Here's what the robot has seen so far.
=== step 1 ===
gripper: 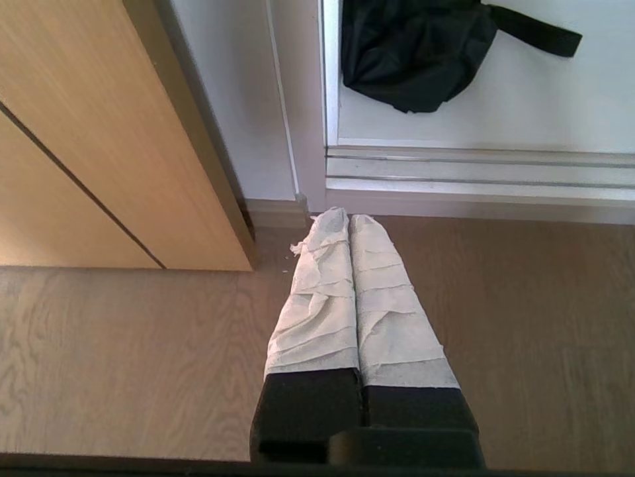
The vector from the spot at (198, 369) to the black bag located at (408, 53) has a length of 635 millimetres.
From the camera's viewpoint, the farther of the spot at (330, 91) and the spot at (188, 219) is the spot at (330, 91).
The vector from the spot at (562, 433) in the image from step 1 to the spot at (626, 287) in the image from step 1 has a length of 274 millimetres.
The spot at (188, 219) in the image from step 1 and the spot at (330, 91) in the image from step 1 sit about 293 millimetres from each other.
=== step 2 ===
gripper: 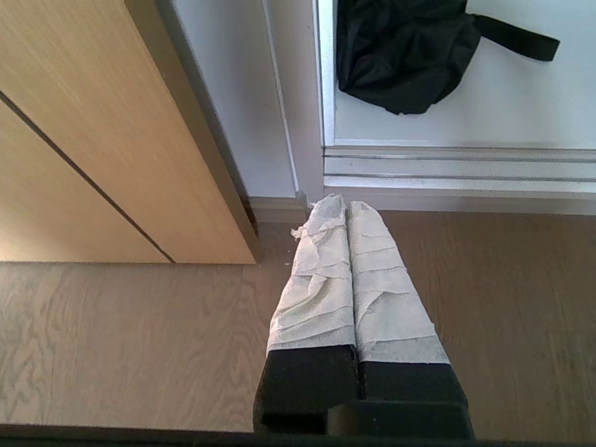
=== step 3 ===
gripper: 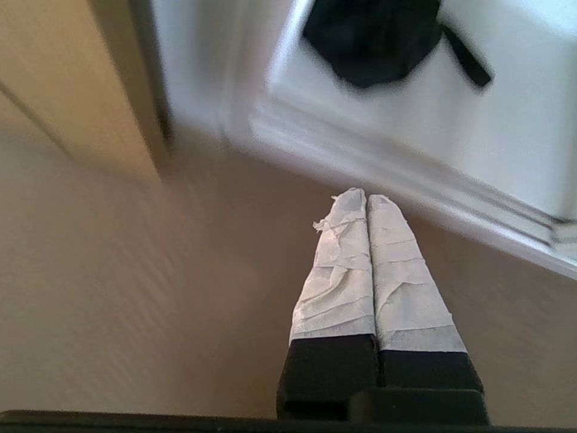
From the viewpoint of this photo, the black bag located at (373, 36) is 735 millimetres away.
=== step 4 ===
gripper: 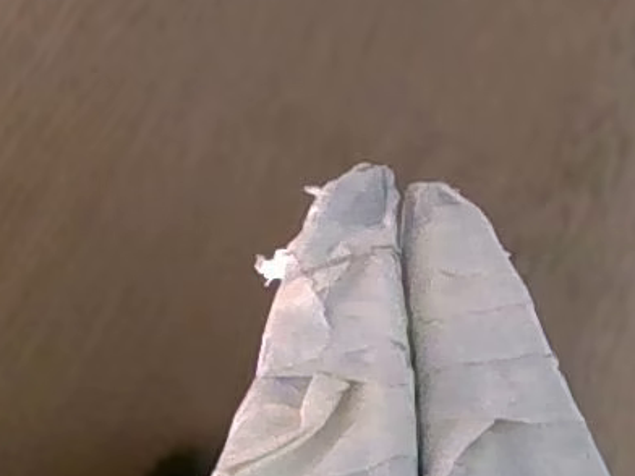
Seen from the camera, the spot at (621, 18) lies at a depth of 700 millimetres.
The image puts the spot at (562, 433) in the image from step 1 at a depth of 628 millimetres.
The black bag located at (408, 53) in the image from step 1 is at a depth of 750 millimetres.
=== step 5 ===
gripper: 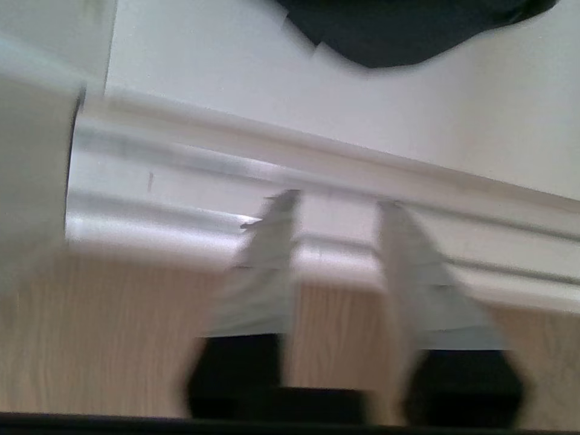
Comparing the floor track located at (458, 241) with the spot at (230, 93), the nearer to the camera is the spot at (230, 93).
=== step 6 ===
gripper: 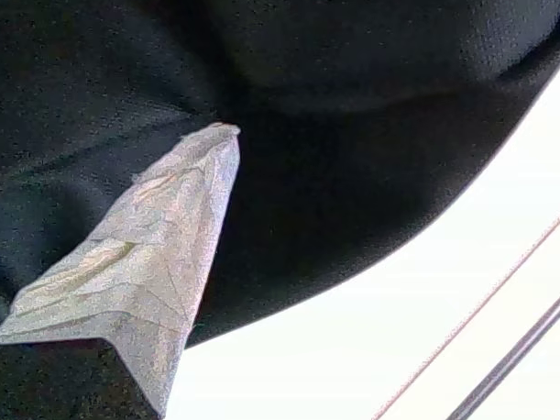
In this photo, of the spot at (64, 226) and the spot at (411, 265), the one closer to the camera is the spot at (64, 226).
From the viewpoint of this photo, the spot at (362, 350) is 247 millimetres away.
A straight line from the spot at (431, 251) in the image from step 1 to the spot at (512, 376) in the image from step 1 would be 234 millimetres long.
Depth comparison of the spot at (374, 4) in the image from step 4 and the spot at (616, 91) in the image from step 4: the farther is the spot at (616, 91) in the image from step 4.
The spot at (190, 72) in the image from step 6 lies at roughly 156 millimetres from the camera.
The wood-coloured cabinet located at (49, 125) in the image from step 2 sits 379 millimetres from the camera.
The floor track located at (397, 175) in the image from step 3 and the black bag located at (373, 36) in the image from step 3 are 273 millimetres apart.
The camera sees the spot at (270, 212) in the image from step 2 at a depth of 754 millimetres.
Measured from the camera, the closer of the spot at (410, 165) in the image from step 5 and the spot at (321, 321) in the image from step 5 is the spot at (410, 165) in the image from step 5.
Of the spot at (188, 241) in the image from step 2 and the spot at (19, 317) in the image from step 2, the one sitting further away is the spot at (19, 317) in the image from step 2.
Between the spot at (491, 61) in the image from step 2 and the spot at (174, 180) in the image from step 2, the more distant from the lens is the spot at (491, 61) in the image from step 2.
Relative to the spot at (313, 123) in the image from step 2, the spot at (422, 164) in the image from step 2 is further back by 178 millimetres.
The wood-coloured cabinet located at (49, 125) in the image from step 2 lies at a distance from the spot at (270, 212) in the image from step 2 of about 423 millimetres.
